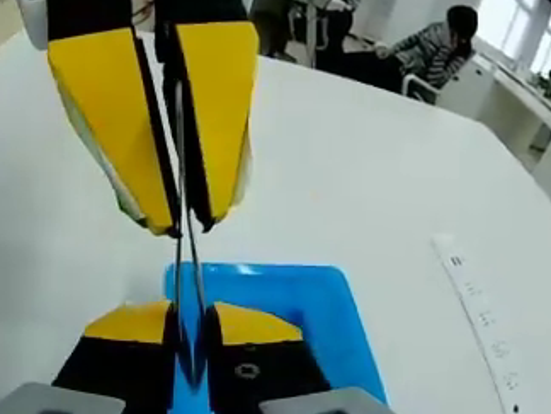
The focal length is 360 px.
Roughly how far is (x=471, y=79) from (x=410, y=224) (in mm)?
3009

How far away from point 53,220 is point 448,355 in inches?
14.51

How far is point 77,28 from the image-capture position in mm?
67

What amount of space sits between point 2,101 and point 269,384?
1.344 ft

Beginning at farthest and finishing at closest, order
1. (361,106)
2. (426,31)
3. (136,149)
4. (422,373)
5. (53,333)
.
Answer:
1. (426,31)
2. (361,106)
3. (422,373)
4. (53,333)
5. (136,149)

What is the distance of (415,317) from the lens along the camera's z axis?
318 mm

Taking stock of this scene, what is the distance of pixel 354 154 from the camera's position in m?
0.50

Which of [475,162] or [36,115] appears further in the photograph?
[475,162]

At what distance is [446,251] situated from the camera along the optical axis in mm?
414

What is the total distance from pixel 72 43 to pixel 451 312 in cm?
39.2

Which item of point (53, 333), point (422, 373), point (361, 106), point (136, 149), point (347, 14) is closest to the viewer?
point (136, 149)

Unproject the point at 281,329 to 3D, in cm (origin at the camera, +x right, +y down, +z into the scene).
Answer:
(0.3, 3.5, 9.8)

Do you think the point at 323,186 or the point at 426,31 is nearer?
the point at 323,186

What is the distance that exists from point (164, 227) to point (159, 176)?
0.01 m

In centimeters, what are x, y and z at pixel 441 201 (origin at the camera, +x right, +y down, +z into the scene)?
(24.8, 0.2, 49.7)

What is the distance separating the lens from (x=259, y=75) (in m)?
0.59

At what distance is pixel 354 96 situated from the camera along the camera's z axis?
0.68 meters

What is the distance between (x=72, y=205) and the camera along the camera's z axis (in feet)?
0.85

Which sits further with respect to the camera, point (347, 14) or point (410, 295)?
point (347, 14)

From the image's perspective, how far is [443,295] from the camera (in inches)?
13.93

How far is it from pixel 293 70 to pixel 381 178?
1.021 ft

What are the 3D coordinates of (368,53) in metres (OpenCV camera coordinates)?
(0.634, -0.943, 2.118)

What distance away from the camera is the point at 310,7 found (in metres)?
2.00
